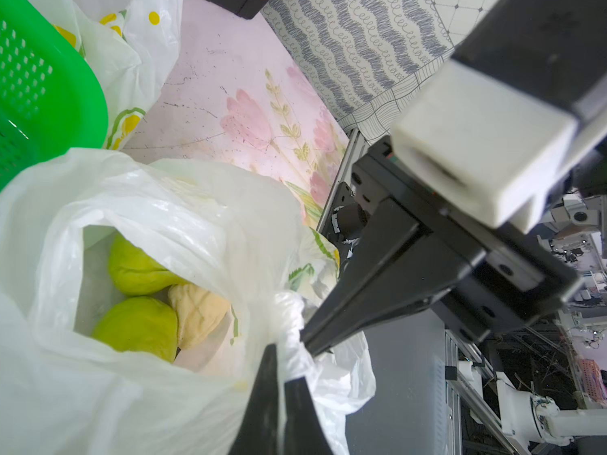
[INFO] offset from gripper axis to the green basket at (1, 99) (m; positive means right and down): [-0.246, -0.058]
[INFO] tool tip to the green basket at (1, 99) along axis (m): 0.191
